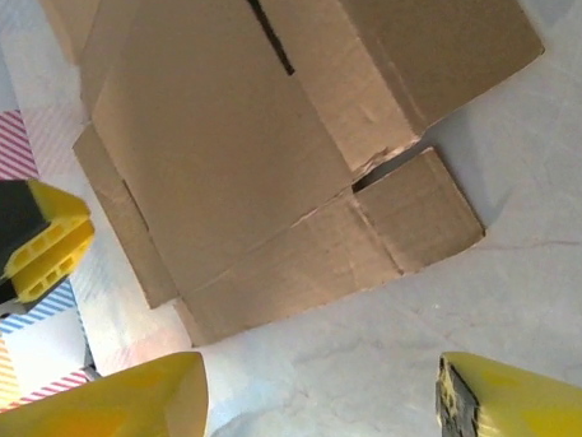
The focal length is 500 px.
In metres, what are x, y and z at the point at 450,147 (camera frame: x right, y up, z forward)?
(0.052, 0.023, 0.160)

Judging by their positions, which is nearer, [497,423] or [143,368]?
[497,423]

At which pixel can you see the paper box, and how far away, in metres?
(255, 98), 0.228 metres

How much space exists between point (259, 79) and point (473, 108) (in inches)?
4.09

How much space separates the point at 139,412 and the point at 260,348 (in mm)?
235

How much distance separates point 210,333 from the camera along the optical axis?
346mm

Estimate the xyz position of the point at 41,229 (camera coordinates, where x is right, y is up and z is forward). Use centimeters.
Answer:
(-14.9, -0.7, 30.5)

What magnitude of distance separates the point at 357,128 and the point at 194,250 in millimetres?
175

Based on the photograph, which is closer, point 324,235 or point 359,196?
point 359,196

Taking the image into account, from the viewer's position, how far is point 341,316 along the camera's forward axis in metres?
0.233

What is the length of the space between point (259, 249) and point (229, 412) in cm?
15.8

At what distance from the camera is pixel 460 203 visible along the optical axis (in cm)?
16.3

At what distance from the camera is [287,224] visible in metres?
0.238

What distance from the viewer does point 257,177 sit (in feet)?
0.810

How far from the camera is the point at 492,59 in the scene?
5.33 inches

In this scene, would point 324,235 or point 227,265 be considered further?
point 227,265

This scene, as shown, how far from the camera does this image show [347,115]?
0.587 ft

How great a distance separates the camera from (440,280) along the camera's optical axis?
0.595 feet
